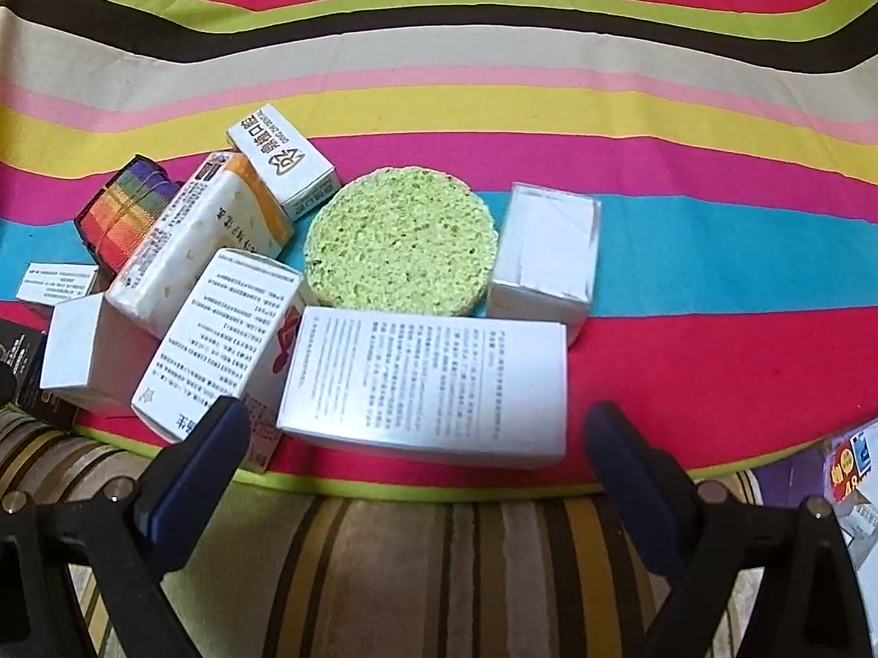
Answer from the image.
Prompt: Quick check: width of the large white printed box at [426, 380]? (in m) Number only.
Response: 0.041

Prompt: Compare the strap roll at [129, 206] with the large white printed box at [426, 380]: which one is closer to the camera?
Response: large white printed box

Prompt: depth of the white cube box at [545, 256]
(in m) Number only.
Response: 0.131

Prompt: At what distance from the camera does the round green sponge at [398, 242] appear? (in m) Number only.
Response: 0.169

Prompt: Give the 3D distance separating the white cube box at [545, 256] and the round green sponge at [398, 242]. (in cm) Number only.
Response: 6.1

